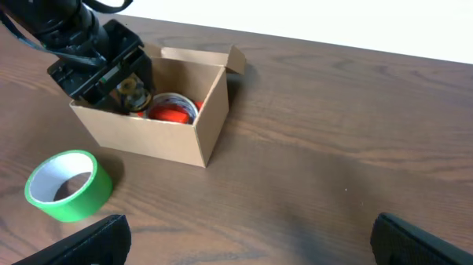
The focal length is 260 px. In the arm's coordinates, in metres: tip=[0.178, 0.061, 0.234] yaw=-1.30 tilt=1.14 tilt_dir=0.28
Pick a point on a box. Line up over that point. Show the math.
Box: at (189, 70)
Going straight down, the gripper lands: below the image
Gap right in the image ≈ -0.104 m
Gap up in the image ≈ 0.328 m
Image right, in the arm's axes = (cos(yaw), sin(yaw)) = (cos(-1.30), sin(-1.30)) = (0.267, -0.964)
Image up, in the arm's axes = (-sin(yaw), cos(yaw)) = (0.964, 0.267)
Move = gap right × image right + gap up × image up = -0.104 × (0.267, -0.964) + 0.328 × (0.964, 0.267) = (0.288, 0.188) m
Target = tip + move = (0.178, 0.061) + (0.288, 0.188) = (0.466, 0.249) m
Length of the move = √(0.288² + 0.188²) = 0.344 m
Lined up already (within 0.02 m)? 0.344 ≥ 0.02, so no
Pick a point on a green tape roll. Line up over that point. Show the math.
Green tape roll: at (74, 161)
Going straight down, the gripper lands: below the image
Gap right in the image ≈ -0.266 m
Gap up in the image ≈ 0.184 m
Image right, in the arm's axes = (cos(yaw), sin(yaw)) = (cos(-1.30), sin(-1.30)) = (0.267, -0.964)
Image up, in the arm's axes = (-sin(yaw), cos(yaw)) = (0.964, 0.267)
Move = gap right × image right + gap up × image up = -0.266 × (0.267, -0.964) + 0.184 × (0.964, 0.267) = (0.106, 0.306) m
Target = tip + move = (0.178, 0.061) + (0.106, 0.306) = (0.284, 0.367) m
Length of the move = √(0.106² + 0.306²) = 0.324 m
Lined up already (within 0.02 m)? 0.324 ≥ 0.02, so no
